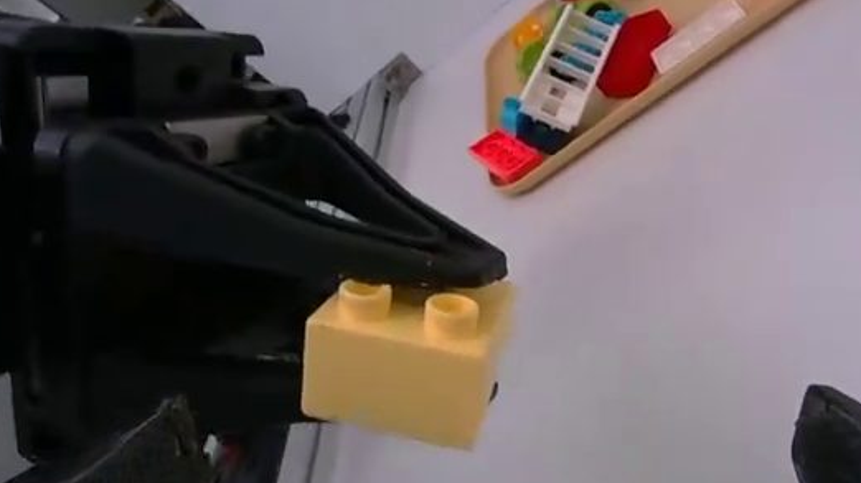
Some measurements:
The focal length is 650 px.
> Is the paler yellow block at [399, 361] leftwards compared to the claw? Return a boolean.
true
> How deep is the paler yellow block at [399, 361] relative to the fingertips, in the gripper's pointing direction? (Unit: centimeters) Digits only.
1.7
